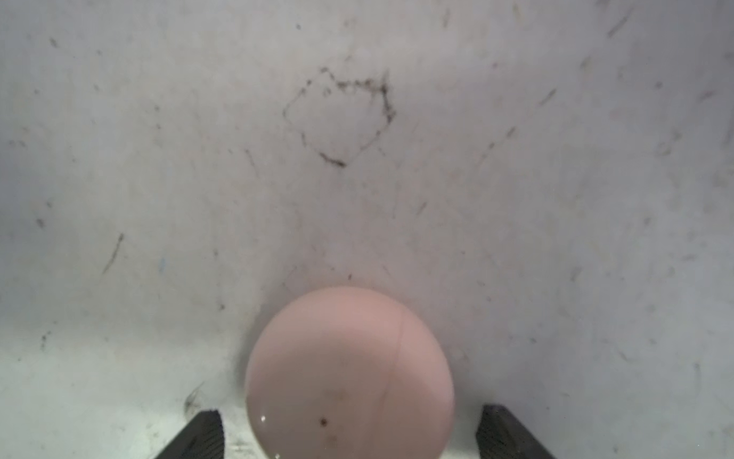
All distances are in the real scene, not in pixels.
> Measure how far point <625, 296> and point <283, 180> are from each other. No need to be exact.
9 centimeters
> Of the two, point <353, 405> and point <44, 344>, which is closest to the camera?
point <353, 405>
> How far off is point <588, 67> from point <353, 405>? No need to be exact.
8 centimeters
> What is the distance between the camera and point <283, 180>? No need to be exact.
9 centimeters
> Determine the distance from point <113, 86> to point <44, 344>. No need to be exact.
8 centimeters
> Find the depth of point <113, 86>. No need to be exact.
8 centimeters
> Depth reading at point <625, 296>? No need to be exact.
9 centimeters
